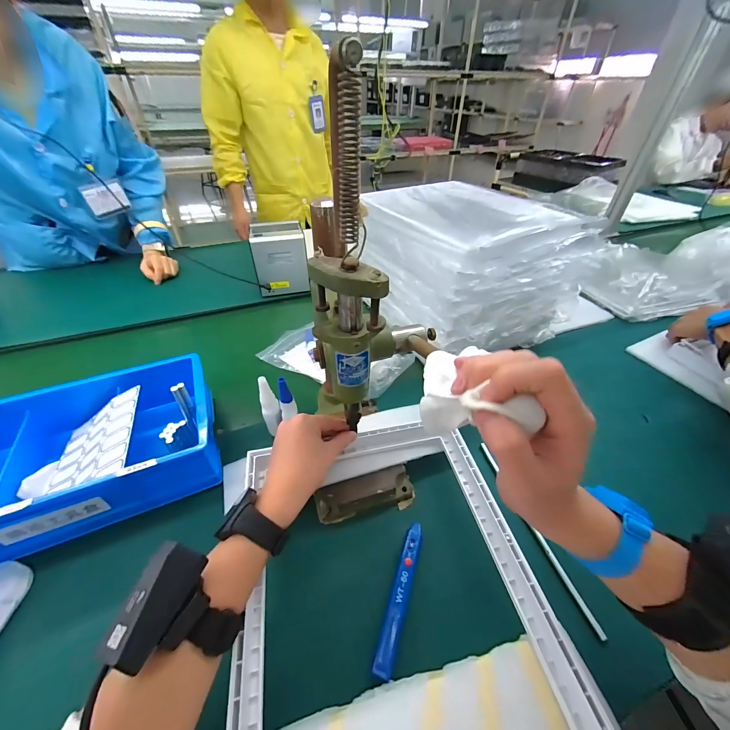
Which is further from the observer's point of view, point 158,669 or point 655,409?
point 655,409

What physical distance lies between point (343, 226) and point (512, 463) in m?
0.199

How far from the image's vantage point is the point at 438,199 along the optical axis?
2.051ft

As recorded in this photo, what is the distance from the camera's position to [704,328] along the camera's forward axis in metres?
0.555

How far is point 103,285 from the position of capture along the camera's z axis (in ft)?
3.110

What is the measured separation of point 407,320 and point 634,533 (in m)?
0.441

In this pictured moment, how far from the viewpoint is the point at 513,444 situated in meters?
0.180

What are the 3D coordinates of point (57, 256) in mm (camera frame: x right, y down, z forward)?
(-812, -287, 842)

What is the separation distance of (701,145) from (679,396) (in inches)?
56.73

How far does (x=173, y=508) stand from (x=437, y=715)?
0.388m

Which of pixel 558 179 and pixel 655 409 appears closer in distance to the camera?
pixel 655 409

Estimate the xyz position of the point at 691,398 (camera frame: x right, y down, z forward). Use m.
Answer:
(0.574, 0.059, 0.560)

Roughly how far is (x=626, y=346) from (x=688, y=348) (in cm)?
9.3

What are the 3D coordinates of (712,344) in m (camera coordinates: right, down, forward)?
(0.597, -0.035, 0.547)

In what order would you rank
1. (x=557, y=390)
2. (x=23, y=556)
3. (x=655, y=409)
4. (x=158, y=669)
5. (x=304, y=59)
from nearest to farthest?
1. (x=557, y=390)
2. (x=158, y=669)
3. (x=23, y=556)
4. (x=655, y=409)
5. (x=304, y=59)

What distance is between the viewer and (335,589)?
348 mm

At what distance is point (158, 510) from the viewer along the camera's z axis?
17.39 inches

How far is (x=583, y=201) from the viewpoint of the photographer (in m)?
1.173

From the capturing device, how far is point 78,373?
0.793 m

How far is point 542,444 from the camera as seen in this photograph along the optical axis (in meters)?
0.198

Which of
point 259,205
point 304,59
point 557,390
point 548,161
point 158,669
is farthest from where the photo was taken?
point 548,161

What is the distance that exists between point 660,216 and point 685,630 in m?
1.341

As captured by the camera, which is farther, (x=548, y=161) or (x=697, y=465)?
(x=548, y=161)
